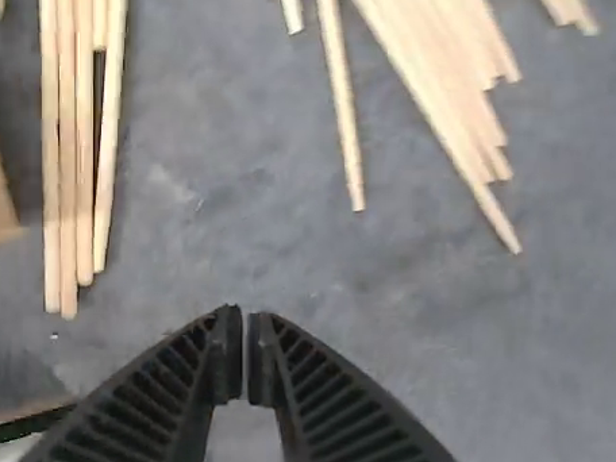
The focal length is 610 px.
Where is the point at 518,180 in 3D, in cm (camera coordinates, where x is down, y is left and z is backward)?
(-2.0, -8.1, -24.4)

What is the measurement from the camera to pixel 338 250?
23.8cm

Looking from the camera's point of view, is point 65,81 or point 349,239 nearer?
point 65,81

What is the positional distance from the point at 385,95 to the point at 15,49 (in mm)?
130

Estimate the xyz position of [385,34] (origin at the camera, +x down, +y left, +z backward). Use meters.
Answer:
(-0.067, -0.027, -0.212)

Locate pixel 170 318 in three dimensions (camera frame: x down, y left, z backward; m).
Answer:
(0.033, 0.052, -0.232)

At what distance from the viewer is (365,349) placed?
0.25 metres

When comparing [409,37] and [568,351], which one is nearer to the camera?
[409,37]

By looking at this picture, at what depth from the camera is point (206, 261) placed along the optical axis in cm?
23.0

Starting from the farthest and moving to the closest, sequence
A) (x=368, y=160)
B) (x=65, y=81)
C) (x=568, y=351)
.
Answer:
(x=568, y=351) → (x=368, y=160) → (x=65, y=81)

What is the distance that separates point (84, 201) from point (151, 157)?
2.8 cm

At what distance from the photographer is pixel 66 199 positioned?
0.694 ft

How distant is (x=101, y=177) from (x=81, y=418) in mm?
133

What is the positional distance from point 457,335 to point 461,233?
0.04 m

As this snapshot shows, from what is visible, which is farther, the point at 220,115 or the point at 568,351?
the point at 568,351

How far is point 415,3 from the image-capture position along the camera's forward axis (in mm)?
214

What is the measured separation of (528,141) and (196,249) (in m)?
0.13

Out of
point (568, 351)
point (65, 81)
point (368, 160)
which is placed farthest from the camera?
point (568, 351)

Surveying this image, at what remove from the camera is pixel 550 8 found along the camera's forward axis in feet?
0.76

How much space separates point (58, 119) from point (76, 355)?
0.292 feet

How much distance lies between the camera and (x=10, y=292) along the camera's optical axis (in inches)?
8.67

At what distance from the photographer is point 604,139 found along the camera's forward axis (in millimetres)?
246

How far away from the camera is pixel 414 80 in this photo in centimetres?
21.8
